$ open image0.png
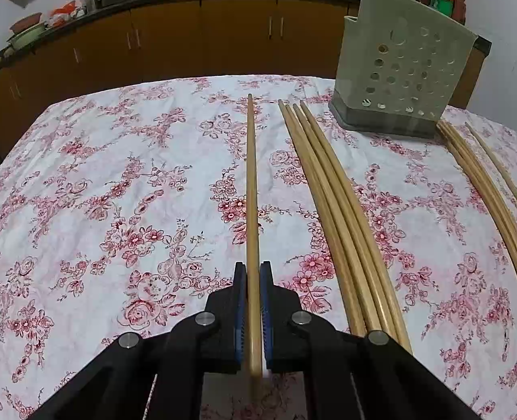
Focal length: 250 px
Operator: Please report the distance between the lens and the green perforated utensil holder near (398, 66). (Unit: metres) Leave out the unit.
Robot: 0.172
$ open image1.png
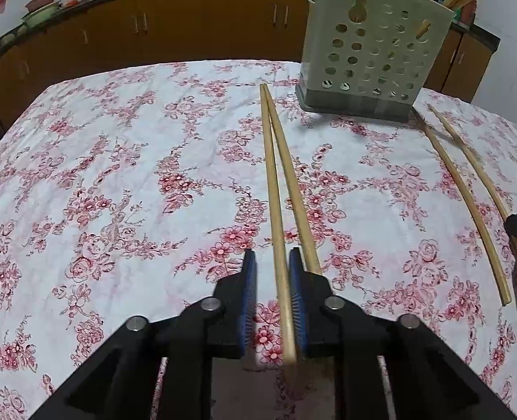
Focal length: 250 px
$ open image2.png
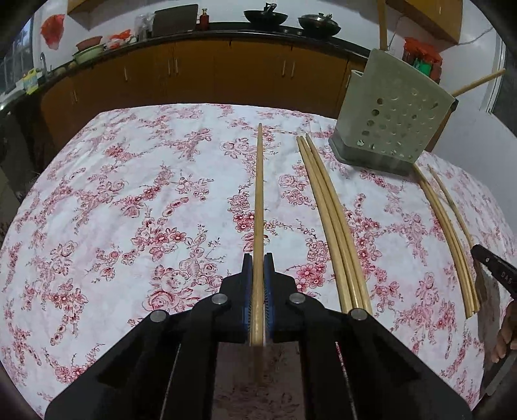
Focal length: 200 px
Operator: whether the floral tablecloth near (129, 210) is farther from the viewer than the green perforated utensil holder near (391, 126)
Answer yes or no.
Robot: no
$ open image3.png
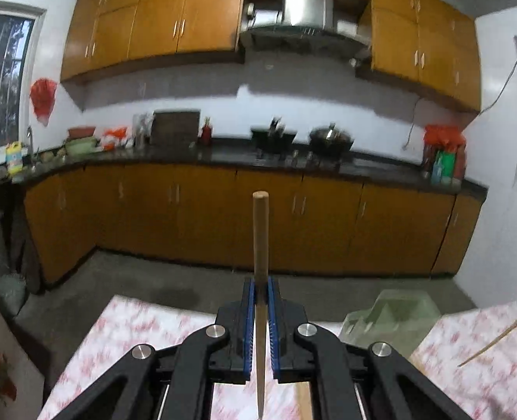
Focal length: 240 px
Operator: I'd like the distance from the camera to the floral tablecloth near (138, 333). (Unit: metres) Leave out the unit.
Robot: 0.354
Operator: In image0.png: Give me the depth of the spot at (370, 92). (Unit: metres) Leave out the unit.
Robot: 0.198
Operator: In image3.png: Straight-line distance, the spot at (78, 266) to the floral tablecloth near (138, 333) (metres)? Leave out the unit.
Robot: 1.613
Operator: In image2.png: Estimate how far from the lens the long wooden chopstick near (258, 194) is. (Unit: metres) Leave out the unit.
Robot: 0.170
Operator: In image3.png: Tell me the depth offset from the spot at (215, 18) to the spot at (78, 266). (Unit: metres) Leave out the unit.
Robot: 0.212
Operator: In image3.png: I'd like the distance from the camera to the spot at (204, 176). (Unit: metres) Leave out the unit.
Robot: 1.395
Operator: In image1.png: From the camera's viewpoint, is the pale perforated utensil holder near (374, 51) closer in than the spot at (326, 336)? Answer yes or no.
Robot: no
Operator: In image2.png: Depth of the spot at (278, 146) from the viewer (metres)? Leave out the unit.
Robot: 0.227
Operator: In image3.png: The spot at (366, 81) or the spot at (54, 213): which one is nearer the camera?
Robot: spot at (54, 213)
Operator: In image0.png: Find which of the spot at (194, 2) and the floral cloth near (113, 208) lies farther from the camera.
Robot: spot at (194, 2)
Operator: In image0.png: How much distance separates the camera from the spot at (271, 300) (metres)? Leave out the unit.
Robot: 0.086
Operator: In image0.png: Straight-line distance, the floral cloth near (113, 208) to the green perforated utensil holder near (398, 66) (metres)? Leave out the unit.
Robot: 0.266
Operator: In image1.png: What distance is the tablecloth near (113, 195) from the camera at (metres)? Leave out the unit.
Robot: 0.157
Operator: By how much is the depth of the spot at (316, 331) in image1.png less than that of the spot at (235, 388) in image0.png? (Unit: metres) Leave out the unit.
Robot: 0.028
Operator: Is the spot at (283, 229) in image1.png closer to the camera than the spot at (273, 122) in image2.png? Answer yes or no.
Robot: yes
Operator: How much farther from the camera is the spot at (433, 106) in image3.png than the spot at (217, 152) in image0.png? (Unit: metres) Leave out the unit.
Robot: 1.440
